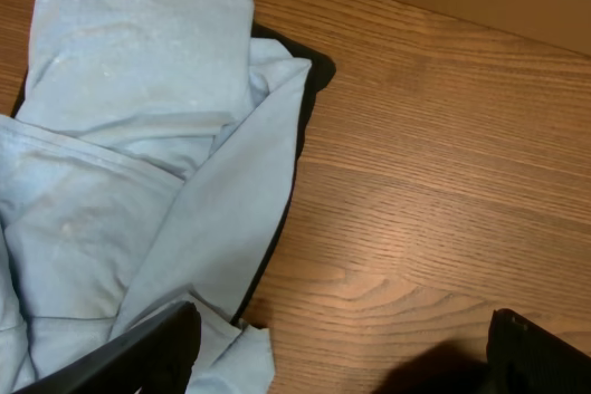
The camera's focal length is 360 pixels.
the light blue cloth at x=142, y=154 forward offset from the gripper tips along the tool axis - 19.7 centimeters
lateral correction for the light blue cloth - Left: 16.0 centimeters
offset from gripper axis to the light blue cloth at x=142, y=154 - Left: 16.0 centimeters; down: 2.5 centimeters
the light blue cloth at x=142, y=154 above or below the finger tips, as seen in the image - Above
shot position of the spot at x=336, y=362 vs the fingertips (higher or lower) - Lower
